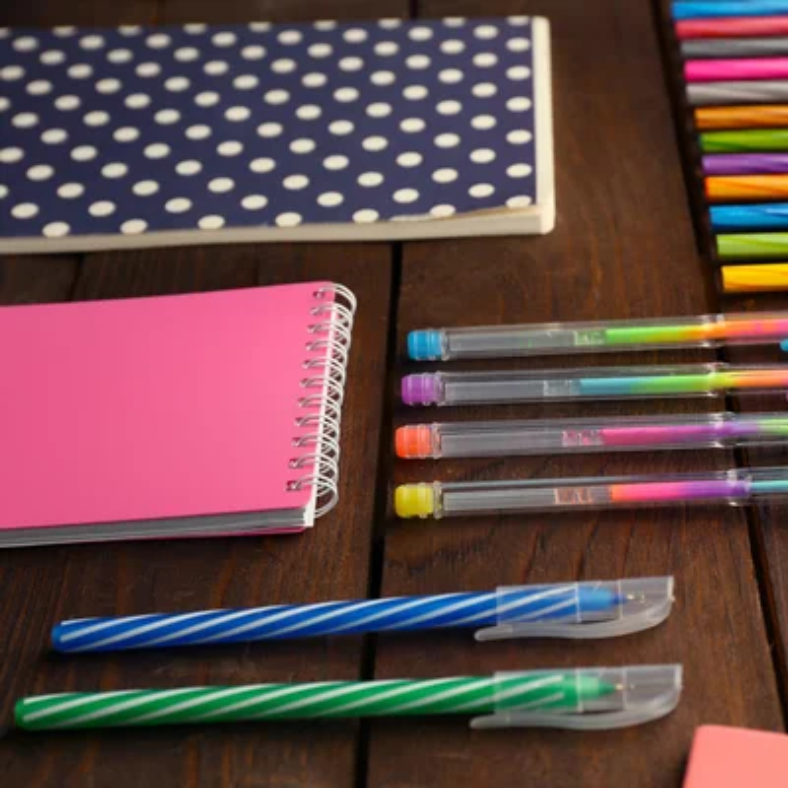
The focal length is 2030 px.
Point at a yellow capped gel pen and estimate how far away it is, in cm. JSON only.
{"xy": [731, 487], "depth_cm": 52.6}
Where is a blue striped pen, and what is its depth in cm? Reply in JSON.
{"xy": [396, 613], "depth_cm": 49.7}
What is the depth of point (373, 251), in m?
0.597
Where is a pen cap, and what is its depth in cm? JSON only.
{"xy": [588, 698], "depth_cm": 48.2}
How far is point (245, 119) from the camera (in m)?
0.632
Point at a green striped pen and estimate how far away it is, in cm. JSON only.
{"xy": [383, 700], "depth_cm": 48.1}
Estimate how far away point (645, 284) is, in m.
0.585
